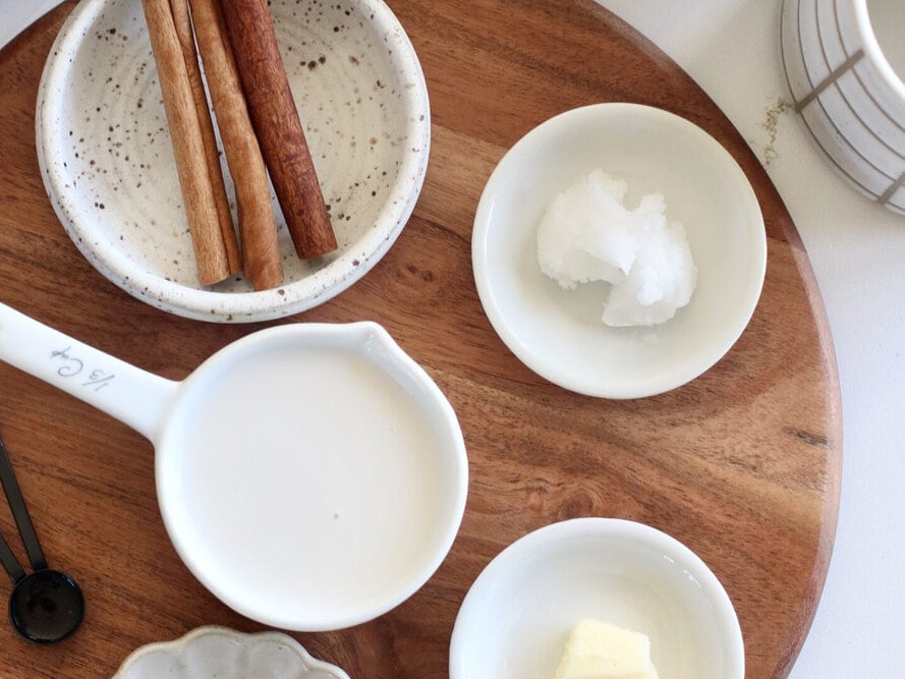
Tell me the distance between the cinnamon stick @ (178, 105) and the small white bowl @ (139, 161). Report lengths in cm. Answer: 2.2 centimeters
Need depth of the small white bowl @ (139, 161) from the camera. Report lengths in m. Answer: 0.437 meters
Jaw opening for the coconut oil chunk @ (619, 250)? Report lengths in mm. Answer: 39 millimeters
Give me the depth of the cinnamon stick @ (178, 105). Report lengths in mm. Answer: 422 millimeters
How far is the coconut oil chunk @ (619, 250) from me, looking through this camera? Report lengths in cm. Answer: 41.9 centimeters
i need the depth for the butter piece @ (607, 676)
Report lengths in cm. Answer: 41.9 centimeters
